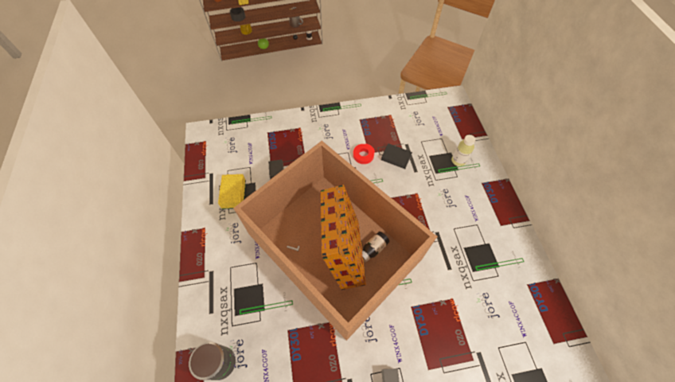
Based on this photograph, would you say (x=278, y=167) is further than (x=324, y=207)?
Yes

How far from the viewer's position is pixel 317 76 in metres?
2.56

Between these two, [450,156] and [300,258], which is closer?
[300,258]

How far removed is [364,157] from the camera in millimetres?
1111

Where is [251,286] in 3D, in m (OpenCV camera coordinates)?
(-0.232, 0.258, 0.928)

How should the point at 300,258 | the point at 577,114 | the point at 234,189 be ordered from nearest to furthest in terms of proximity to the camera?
1. the point at 577,114
2. the point at 300,258
3. the point at 234,189

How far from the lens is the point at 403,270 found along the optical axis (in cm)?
77.7

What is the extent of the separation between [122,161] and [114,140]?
0.197ft

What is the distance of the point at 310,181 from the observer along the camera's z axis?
1.04 m

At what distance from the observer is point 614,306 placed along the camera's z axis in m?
0.77

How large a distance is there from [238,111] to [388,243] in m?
1.79

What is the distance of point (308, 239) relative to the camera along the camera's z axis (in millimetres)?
990

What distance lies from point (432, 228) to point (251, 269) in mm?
529

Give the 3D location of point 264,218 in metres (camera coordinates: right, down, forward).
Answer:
(-0.207, 0.078, 0.983)

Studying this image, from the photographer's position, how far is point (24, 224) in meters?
0.59

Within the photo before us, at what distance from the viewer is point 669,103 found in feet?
1.94

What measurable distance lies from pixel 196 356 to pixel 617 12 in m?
1.09
